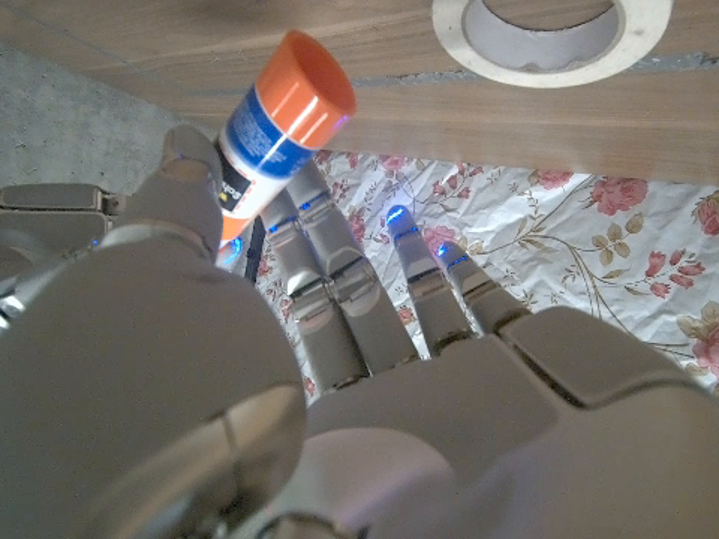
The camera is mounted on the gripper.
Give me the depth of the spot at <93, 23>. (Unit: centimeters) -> 40.7
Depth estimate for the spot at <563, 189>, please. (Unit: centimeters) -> 45.6
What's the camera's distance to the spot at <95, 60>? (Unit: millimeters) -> 552
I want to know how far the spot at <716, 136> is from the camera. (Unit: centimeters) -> 25.7
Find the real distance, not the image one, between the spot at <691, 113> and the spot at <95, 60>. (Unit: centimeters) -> 74.2
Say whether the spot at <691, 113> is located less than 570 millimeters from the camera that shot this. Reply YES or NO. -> YES
